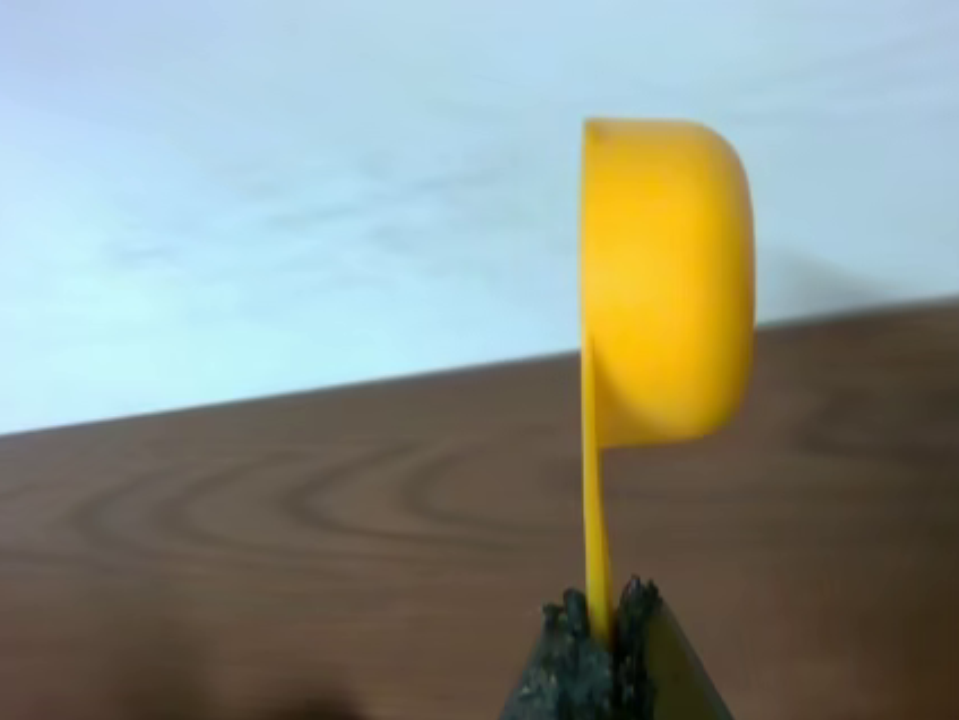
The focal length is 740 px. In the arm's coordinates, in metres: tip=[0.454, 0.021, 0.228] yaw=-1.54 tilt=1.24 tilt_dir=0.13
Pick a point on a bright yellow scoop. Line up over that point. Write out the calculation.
Bright yellow scoop: pixel (668, 245)
Where the gripper would land: below the picture
Error right in the picture ≈ 0.020 m
Error up in the picture ≈ 0.058 m
Picture right, in the arm's axes = (cos(yaw), sin(yaw)) = (cos(-1.54), sin(-1.54)) = (0.031, -1.000)
Picture up, in the arm's axes = (-sin(yaw), cos(yaw)) = (1.000, 0.031)
Move = error right × picture right + error up × picture up = 0.020 × (0.031, -1.000) + 0.058 × (1.000, 0.031) = (0.059, -0.018) m
Goal = tip + move = (0.454, 0.021) + (0.059, -0.018) = (0.513, 0.003) m
Distance to move = √(0.059² + (-0.018)²) = 0.062 m
Lined up already (within 0.02 m)? 0.062 ≥ 0.02, so no
